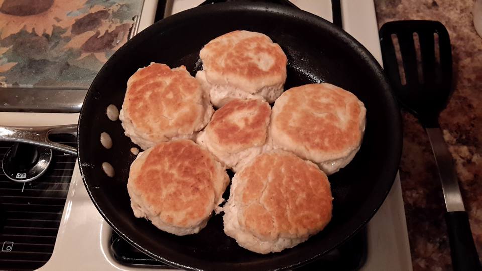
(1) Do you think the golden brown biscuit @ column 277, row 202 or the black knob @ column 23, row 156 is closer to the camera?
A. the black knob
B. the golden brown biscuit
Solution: B
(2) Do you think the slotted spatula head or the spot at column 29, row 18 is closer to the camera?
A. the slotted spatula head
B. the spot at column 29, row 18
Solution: A
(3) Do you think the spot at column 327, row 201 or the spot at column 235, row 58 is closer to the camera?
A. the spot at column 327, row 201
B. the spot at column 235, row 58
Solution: A
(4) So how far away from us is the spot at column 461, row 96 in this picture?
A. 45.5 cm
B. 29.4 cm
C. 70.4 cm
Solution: A
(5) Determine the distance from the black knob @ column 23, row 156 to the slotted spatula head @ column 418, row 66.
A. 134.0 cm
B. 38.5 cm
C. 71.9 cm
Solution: B
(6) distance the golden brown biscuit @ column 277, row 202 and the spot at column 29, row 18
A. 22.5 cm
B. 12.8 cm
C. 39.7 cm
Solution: C
